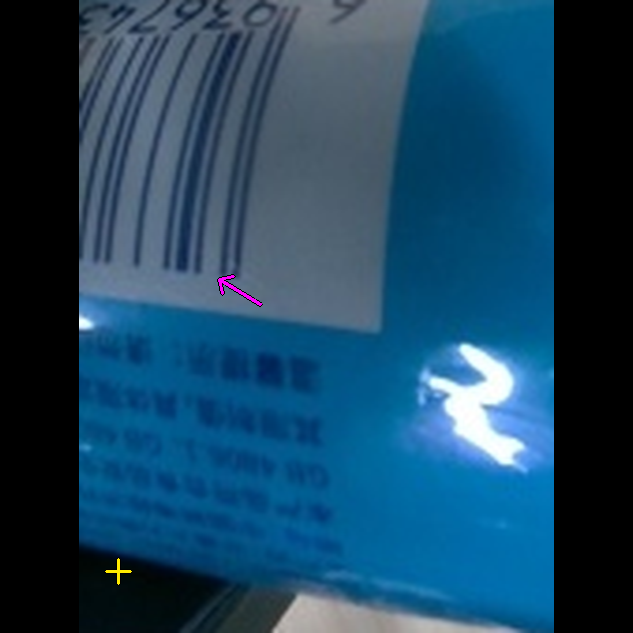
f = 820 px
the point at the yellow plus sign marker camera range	8.7 centimeters
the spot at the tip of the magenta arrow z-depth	5.7 centimeters
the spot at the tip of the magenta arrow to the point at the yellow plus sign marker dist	4.2 centimeters
